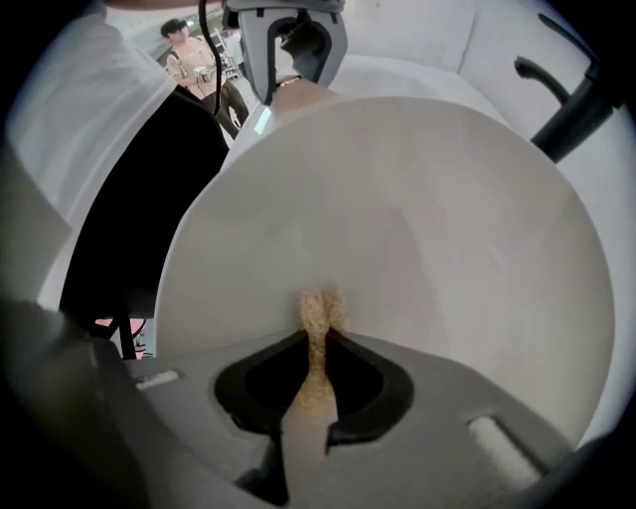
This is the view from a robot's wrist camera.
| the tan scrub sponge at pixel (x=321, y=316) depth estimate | 11.0 centimetres |
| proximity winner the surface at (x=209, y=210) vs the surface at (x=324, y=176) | The surface at (x=209, y=210) |
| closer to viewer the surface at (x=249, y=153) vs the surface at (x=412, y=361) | The surface at (x=412, y=361) |
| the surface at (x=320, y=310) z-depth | 11.1 centimetres |
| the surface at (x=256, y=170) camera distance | 8.3 centimetres |
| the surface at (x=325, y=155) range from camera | 9.7 centimetres |
